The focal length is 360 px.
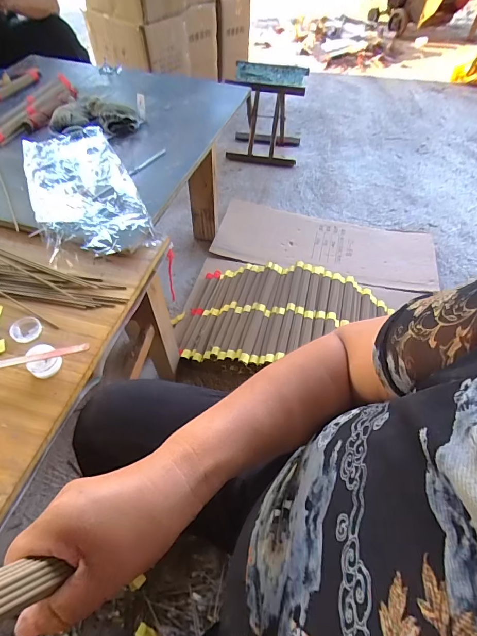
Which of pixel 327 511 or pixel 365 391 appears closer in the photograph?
pixel 327 511

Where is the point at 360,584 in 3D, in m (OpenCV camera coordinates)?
(0.058, 0.126, 0.171)

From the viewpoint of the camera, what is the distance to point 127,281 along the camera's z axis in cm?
55.2

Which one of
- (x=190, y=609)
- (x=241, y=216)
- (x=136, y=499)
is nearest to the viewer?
(x=136, y=499)

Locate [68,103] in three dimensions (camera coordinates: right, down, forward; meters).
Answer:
(-0.412, -0.518, 0.870)

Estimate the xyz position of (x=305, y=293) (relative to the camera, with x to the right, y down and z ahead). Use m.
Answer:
(0.177, -0.064, 0.944)

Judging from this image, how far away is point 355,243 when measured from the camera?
47.61 inches

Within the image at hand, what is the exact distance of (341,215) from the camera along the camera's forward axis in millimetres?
1324

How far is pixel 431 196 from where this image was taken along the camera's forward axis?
4.603 ft

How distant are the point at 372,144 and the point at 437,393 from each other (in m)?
1.751

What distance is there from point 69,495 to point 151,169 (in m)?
0.638

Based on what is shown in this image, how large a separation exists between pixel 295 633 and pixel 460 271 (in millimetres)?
1255

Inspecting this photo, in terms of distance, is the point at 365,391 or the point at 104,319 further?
the point at 104,319

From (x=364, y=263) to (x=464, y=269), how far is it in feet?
1.146

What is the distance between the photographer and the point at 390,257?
117.8 centimetres

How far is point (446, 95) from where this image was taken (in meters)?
2.022

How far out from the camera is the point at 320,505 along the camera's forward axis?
0.219m

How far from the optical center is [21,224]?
0.598m

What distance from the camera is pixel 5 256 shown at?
0.574m

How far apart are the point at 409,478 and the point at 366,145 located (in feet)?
5.779

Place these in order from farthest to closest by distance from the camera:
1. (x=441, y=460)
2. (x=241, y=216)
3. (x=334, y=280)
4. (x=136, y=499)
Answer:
(x=241, y=216) → (x=334, y=280) → (x=136, y=499) → (x=441, y=460)

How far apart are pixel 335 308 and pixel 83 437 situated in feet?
2.334

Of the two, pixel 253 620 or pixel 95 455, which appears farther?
pixel 95 455
